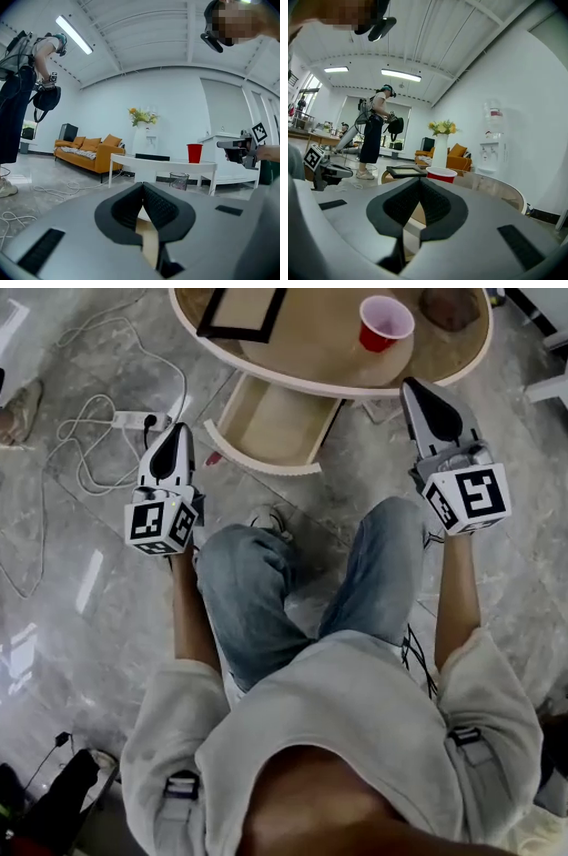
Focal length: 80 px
point (453, 62) z-depth (metres) = 1.70
point (444, 84) z-depth (metres) = 2.61
point (480, 83) z-depth (metres) = 1.36
